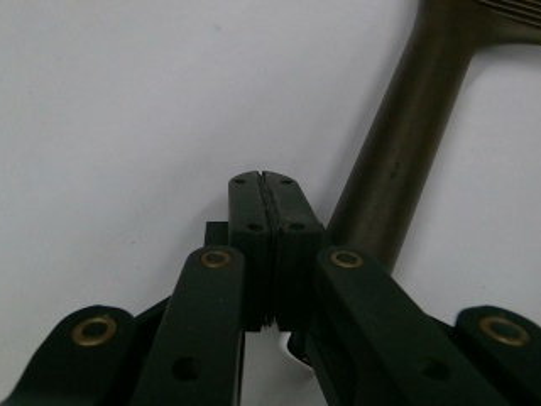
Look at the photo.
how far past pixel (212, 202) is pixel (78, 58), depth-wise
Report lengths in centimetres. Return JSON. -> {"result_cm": 2.1}
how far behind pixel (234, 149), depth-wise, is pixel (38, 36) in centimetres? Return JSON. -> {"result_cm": 2.1}
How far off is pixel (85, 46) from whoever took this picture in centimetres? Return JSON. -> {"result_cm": 13.7}
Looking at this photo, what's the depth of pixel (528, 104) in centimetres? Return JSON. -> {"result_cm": 11.7}
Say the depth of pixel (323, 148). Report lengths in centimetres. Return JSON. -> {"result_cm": 11.7}
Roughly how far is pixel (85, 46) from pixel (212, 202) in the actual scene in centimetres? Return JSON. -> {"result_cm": 8.4}
